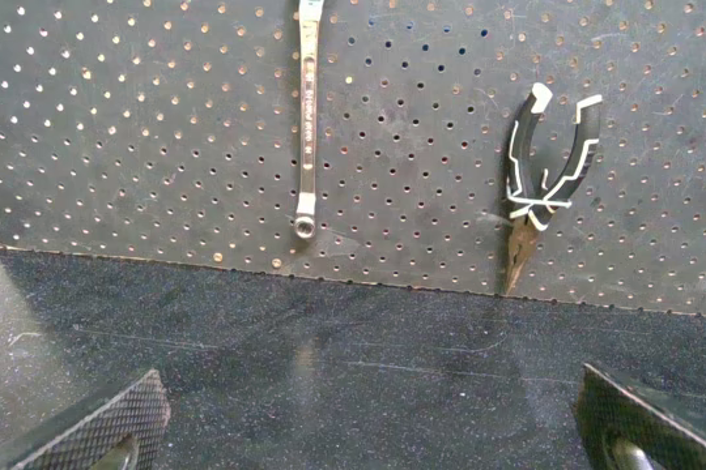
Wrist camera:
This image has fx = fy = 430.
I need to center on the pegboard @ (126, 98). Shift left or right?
left
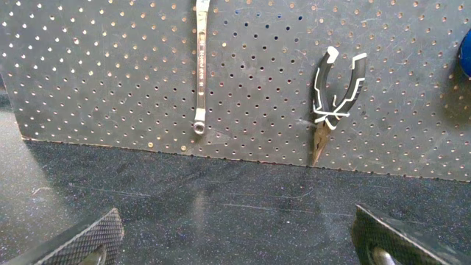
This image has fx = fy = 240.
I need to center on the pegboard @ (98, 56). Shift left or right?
left
